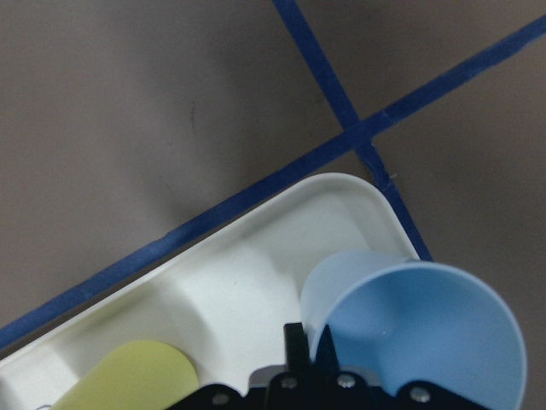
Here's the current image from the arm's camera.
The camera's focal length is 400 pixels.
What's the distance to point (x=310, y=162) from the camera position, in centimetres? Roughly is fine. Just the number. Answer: 21
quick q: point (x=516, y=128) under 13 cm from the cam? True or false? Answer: False
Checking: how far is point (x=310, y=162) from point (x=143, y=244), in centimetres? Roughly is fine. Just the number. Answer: 10
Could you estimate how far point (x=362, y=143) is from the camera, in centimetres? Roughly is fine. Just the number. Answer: 21
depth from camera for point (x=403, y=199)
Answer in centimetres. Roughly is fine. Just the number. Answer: 21
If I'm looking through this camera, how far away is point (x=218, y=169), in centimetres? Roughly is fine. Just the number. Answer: 21
